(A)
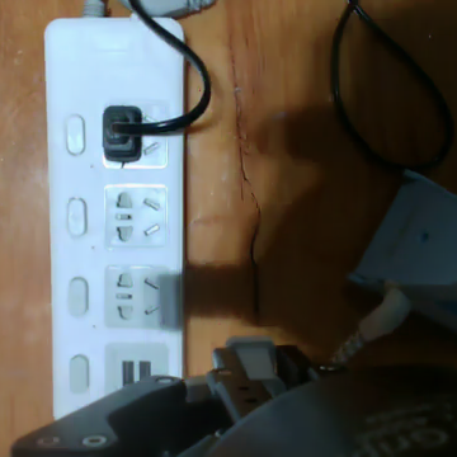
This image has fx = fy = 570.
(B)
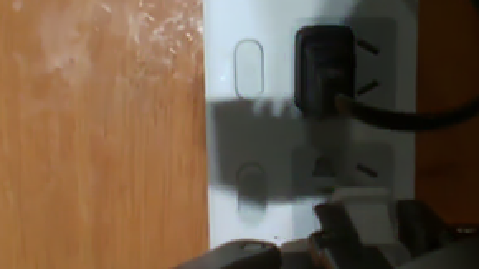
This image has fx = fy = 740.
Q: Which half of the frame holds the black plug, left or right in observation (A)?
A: left
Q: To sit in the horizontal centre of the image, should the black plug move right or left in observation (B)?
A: left
